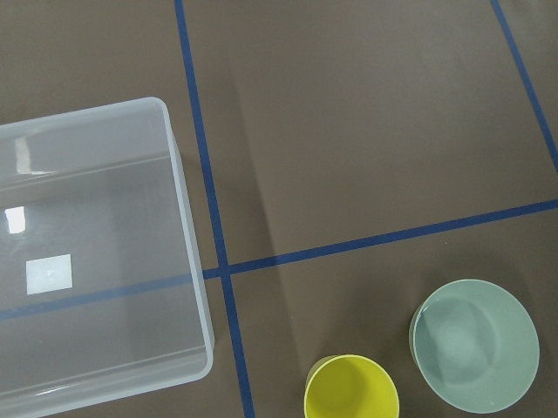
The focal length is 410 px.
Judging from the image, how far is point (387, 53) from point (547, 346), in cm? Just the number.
37.4
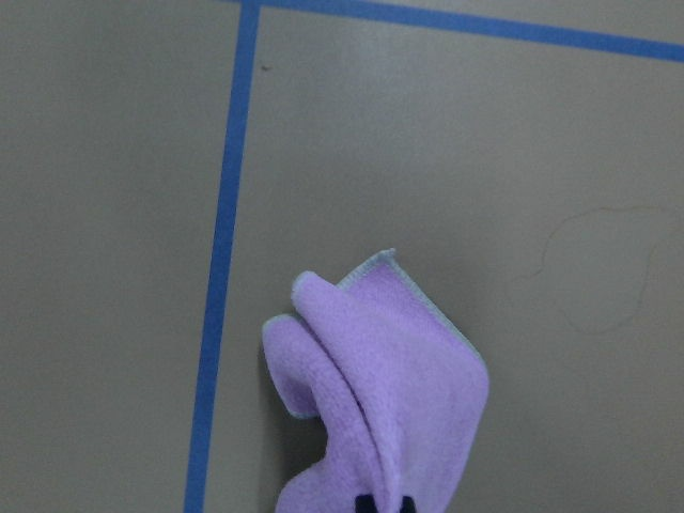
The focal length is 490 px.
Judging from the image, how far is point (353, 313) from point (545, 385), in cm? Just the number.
12.5
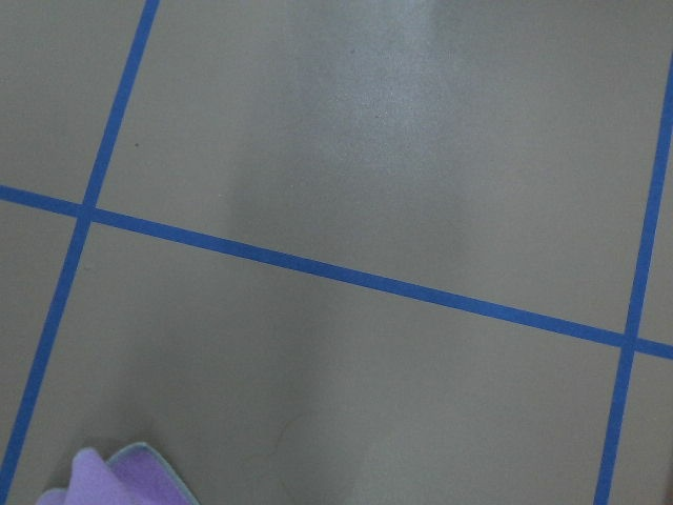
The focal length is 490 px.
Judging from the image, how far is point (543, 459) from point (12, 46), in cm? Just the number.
48.2
